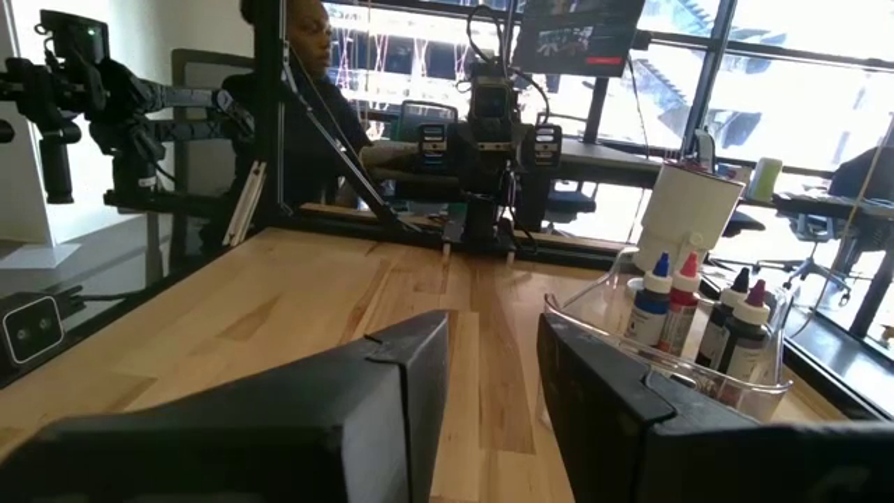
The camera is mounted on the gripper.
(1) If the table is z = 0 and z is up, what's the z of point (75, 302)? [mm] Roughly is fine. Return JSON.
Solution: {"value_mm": 35}
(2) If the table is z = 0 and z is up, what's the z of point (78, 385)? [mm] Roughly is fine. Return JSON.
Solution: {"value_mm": 0}
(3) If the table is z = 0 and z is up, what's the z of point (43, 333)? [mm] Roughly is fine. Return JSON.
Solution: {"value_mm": 29}
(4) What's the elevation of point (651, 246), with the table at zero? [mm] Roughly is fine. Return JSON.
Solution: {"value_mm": 77}
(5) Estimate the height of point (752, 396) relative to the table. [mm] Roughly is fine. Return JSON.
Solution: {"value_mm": 25}
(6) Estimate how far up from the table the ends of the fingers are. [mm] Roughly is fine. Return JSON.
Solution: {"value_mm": 202}
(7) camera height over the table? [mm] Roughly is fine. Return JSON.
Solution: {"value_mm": 256}
